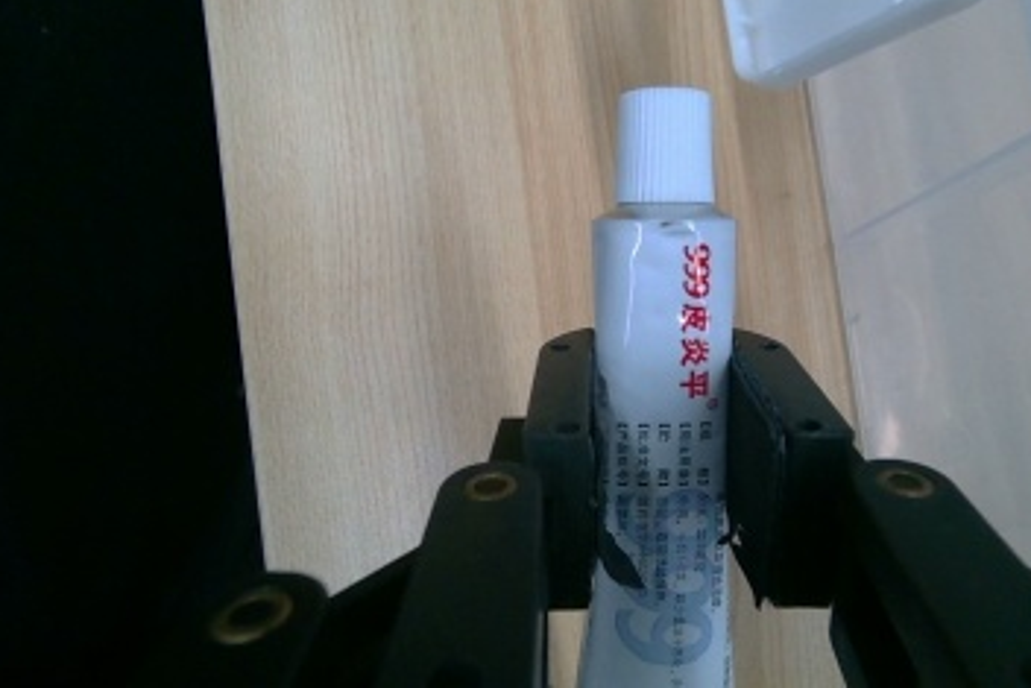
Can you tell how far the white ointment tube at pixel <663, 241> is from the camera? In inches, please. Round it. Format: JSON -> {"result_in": 3}
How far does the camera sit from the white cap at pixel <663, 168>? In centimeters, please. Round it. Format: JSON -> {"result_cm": 9}
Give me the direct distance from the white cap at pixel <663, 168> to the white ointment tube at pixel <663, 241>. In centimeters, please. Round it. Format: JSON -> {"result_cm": 1}
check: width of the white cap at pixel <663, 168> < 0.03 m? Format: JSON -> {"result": true}
